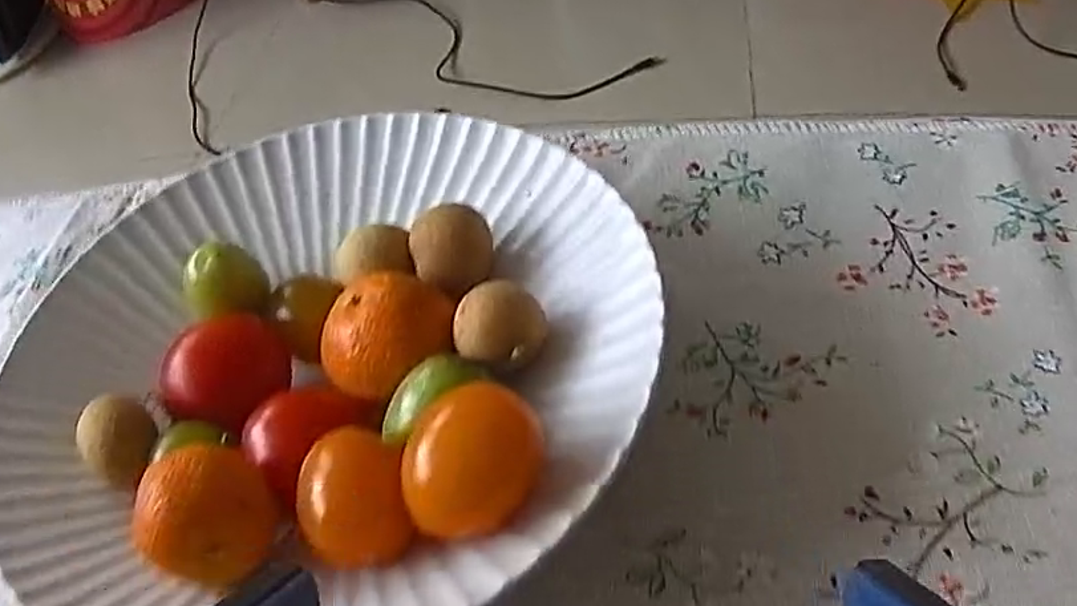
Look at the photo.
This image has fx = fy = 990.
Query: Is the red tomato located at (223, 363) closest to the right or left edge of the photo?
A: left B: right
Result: A
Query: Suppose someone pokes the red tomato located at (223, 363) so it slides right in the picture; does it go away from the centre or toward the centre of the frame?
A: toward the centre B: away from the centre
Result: A
